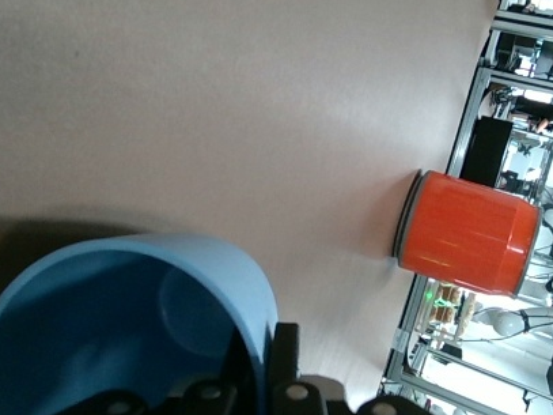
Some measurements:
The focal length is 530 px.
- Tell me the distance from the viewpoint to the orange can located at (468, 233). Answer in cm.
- 81.5 cm
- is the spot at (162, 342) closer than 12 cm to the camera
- No
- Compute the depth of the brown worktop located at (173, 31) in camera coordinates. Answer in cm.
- 19.4 cm
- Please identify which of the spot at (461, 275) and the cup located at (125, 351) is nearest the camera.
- The cup located at (125, 351)
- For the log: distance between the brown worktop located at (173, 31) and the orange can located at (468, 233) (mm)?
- 715 mm
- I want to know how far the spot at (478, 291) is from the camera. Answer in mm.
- 860 mm
